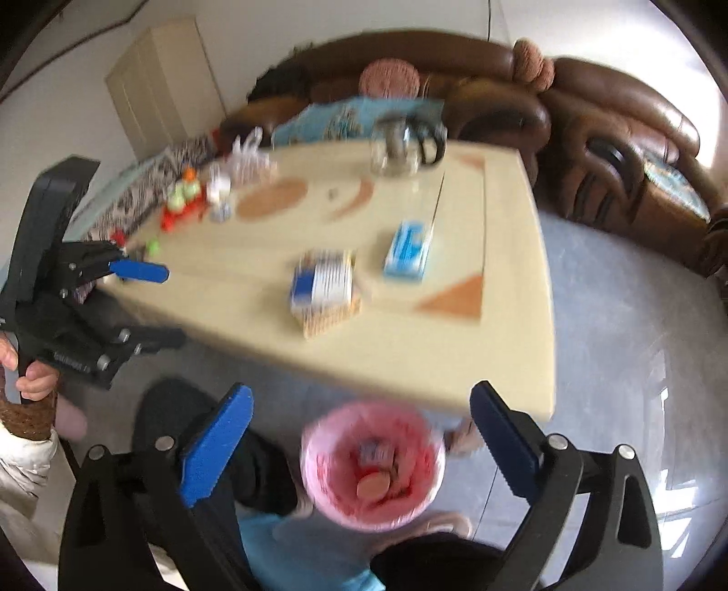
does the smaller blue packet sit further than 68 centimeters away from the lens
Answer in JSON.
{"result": false}
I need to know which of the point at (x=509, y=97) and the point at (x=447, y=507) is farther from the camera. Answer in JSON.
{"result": "point at (x=509, y=97)"}
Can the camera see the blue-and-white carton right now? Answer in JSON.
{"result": true}
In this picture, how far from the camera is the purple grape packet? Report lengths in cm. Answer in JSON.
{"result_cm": null}
